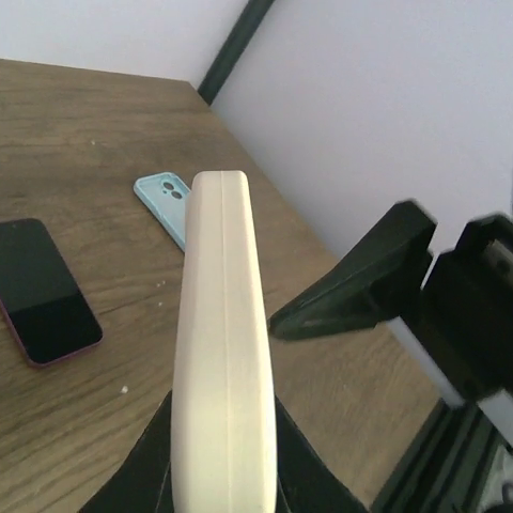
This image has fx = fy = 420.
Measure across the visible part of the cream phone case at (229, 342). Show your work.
Real size: about 1.5 cm
Edges: (176, 342), (267, 342)
Size in pixels = 267 - 176 = 91 px
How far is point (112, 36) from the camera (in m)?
0.639
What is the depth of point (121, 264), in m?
0.452
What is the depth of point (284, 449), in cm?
6.6
